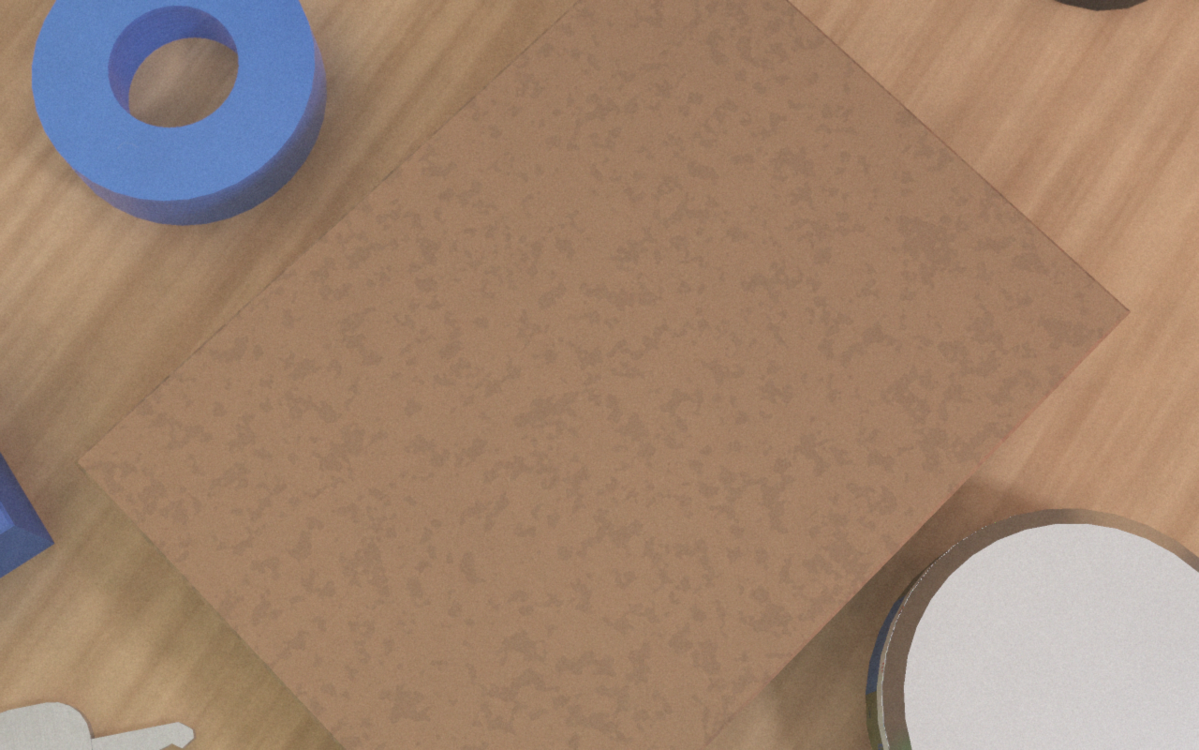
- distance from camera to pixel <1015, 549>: 15.3 inches
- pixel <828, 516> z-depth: 14.9 inches
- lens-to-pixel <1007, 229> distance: 15.4 inches
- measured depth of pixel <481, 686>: 14.6 inches
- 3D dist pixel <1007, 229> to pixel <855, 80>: 1.9 inches
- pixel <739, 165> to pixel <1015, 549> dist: 4.1 inches
